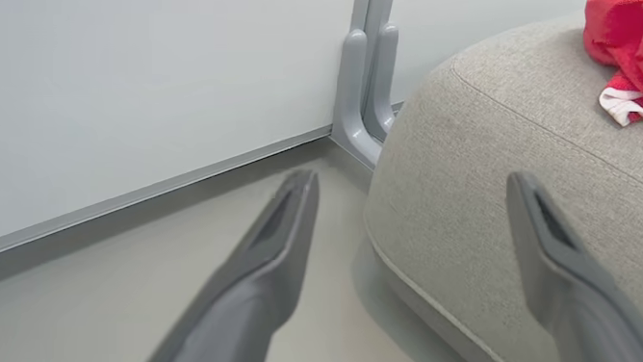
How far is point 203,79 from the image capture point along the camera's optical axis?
1.860 feet

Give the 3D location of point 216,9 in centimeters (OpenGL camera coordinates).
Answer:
(-11.3, 18.7, -52.3)

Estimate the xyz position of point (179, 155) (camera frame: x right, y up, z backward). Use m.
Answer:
(-0.172, 0.032, -0.611)

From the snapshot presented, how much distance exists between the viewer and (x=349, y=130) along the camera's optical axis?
2.423ft

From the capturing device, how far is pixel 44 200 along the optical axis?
0.537 m

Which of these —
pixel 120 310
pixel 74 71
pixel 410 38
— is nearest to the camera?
pixel 74 71

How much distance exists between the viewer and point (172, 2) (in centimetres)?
49.1

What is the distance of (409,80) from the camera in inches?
32.49

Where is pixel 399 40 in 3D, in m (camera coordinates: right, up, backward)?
(0.128, 0.229, -0.745)

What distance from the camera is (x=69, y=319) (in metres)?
0.550

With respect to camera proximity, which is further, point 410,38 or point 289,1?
point 410,38

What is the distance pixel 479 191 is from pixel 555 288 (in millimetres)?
315

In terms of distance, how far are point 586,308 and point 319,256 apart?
58.4 centimetres

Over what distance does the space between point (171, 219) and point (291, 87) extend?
241mm

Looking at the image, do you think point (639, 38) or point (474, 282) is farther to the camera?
point (474, 282)

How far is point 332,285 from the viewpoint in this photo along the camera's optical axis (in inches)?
24.17

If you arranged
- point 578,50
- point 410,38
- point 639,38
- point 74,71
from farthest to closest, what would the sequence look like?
point 410,38 > point 74,71 > point 578,50 > point 639,38

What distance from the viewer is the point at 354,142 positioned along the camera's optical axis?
2.403ft

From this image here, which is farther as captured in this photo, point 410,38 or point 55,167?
point 410,38

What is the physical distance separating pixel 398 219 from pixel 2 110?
37.5cm

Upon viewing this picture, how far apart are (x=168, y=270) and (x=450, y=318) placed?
34.9 centimetres

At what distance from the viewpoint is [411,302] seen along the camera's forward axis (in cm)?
51.0

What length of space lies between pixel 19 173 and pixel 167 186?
0.163 m
